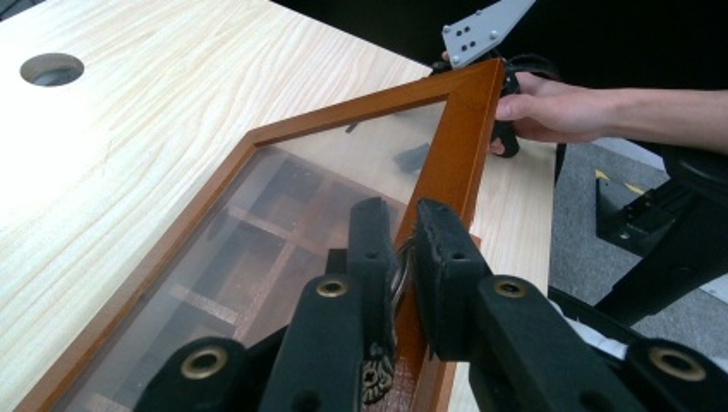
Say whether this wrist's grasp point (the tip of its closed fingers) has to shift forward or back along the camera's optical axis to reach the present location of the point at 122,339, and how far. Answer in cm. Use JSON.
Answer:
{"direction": "forward", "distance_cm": 9.4}

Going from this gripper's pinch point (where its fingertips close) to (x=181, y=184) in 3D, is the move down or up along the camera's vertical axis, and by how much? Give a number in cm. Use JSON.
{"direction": "up", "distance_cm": 2.6}

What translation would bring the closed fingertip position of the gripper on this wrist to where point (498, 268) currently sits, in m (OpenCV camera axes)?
(0.118, 0.052, 0.239)

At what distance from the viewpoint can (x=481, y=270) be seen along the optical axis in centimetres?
7.7

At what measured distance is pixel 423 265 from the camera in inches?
3.60

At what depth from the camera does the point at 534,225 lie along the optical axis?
1.293ft

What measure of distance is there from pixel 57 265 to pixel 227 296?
147mm

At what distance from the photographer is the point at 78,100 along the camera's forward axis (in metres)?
0.345

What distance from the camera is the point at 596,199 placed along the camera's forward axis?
62.71 inches

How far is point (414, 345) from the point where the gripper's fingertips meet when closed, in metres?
0.035

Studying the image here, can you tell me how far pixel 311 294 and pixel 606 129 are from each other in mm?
404

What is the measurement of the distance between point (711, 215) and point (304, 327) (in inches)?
20.17

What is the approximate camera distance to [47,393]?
0.187 metres

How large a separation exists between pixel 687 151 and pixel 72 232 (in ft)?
1.789

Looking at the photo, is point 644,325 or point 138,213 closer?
point 138,213

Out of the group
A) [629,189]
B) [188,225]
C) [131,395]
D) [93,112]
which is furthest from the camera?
[629,189]

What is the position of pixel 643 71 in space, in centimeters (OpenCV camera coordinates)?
(41.5, -20.1, 55.0)

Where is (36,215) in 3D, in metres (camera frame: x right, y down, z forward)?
(-0.249, 0.007, 0.281)

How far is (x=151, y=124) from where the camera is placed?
35.1cm

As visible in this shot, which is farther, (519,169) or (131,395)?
(519,169)

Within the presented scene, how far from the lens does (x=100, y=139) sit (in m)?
0.329

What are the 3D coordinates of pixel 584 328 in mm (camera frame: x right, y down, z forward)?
(251, 140, 422)

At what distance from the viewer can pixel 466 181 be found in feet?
0.472

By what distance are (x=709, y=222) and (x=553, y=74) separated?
24.7cm

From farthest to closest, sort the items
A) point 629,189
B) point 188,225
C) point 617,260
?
point 629,189, point 617,260, point 188,225

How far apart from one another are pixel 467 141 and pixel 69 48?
427 mm

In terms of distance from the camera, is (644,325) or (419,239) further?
(644,325)
